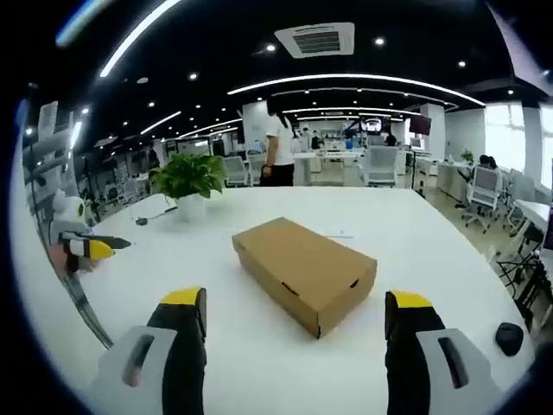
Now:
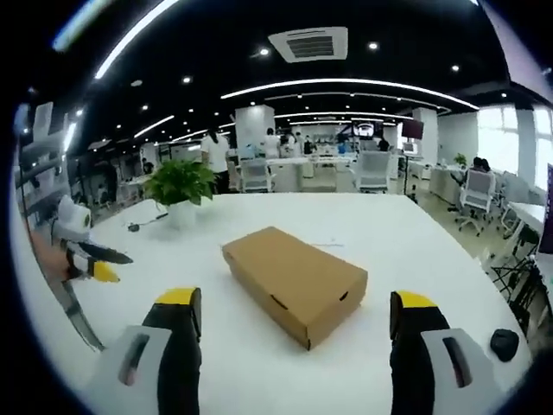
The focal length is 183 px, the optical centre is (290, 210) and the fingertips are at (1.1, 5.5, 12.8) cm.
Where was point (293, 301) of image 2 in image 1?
[304, 288]
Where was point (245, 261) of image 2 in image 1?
[256, 250]
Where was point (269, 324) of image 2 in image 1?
[278, 313]
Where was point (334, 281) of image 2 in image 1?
[345, 269]
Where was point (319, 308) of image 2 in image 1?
[330, 295]
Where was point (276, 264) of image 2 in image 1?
[288, 252]
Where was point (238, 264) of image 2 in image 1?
[248, 254]
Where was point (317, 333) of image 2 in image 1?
[327, 320]
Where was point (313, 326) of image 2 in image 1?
[324, 312]
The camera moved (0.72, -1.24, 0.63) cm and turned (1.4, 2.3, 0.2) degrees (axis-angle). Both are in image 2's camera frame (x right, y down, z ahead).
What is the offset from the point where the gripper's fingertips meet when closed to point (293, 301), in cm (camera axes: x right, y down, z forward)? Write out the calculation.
Match in image 1: (304, 288)
Lens distortion: small
Corrected for the turn = (304, 288) rotated by (-1.4, -2.3, -0.2) degrees = (297, 293)
Shift in y = 293 - 301 = -8 px, too small to triangulate
Depth by eye ≈ 24.6 cm
Right of the camera ≈ 0.4 cm
Down from the camera ≈ 13.3 cm
Offset = (right, down, depth) - fingertips = (0.4, 13.3, 24.6) - (1.1, 5.5, 12.8) = (-0.7, 7.8, 11.8) cm
If I closed now, would that point be between the fingertips? no
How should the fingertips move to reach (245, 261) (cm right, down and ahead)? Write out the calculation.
Match in image 1: (256, 250)
Lens distortion: small
Corrected for the turn = (256, 250) rotated by (-1.4, -2.3, -0.2) degrees = (248, 255)
Shift in y = 255 - 261 = -6 px, too small to triangulate
Depth by eye ≈ 35.2 cm
Right of the camera ≈ -9.1 cm
Down from the camera ≈ 10.3 cm
Offset = (right, down, depth) - fingertips = (-9.1, 10.3, 35.2) - (1.1, 5.5, 12.8) = (-10.2, 4.8, 22.4) cm
If I closed now, would that point be between the fingertips? no
